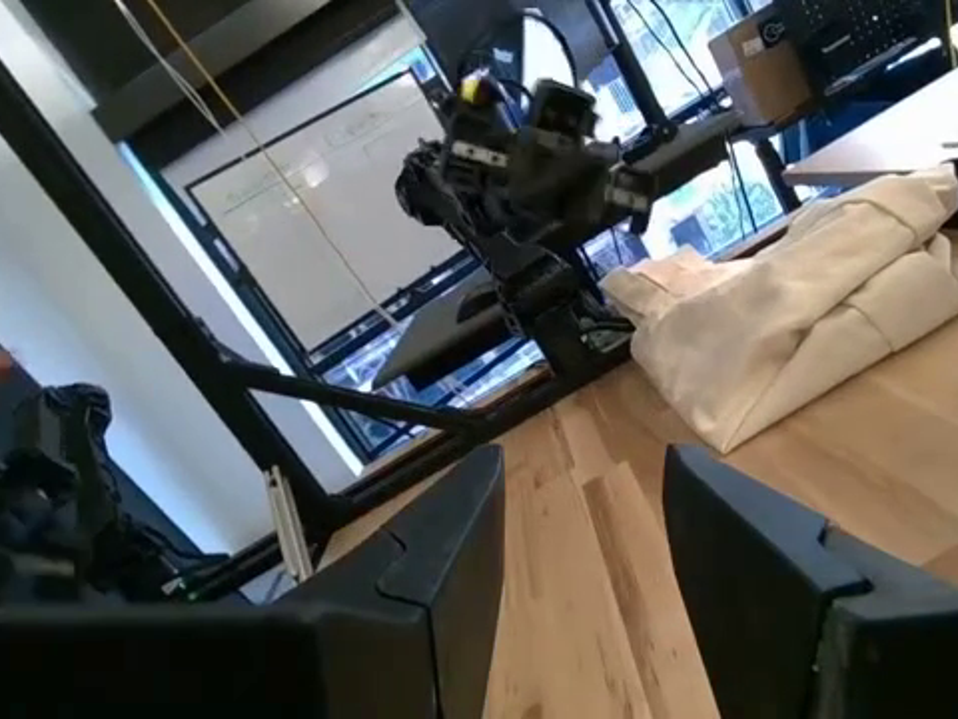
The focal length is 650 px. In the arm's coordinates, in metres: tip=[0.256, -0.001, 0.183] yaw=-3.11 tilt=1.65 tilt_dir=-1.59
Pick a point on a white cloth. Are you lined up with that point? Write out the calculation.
White cloth: pixel (767, 326)
Where the gripper would land if it went straight down: below the image
Gap right in the image ≈ 0.118 m
Gap up in the image ≈ 0.378 m
Image right, in the arm's axes = (cos(yaw), sin(yaw)) = (cos(-3.11), sin(-3.11)) = (-1.000, -0.032)
Image up, in the arm's axes = (-sin(yaw), cos(yaw)) = (0.032, -1.000)
Move = gap right × image right + gap up × image up = 0.118 × (-1.000, -0.032) + 0.378 × (0.032, -1.000) = (-0.106, -0.382) m
New position = tip + move = (0.256, -0.001) + (-0.106, -0.382) = (0.150, -0.383) m
Length of the move = √((-0.106)² + (-0.382)²) = 0.396 m
Lined up (within 0.02 m)? 0.396 ≥ 0.02, so no
